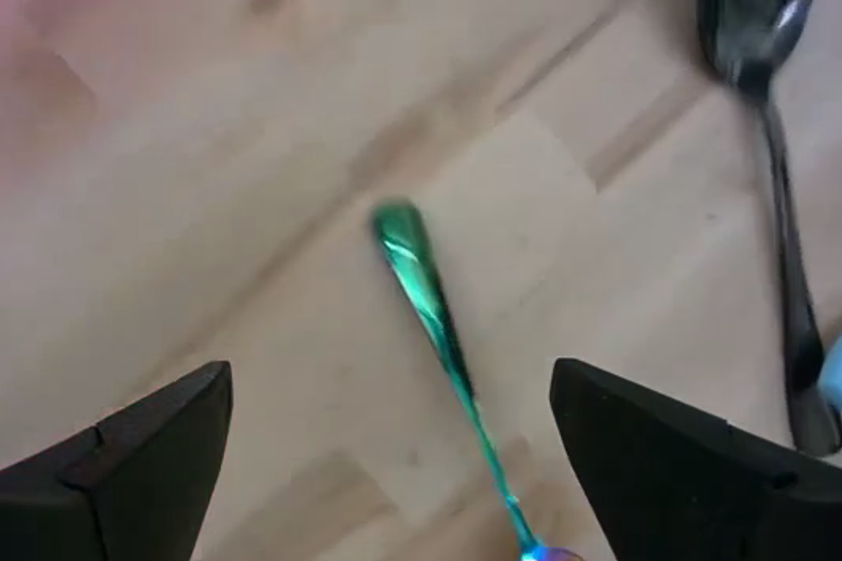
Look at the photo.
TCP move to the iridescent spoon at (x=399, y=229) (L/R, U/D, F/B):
Right by 0.3 inches, up by 0.6 inches, forward by 2.8 inches.
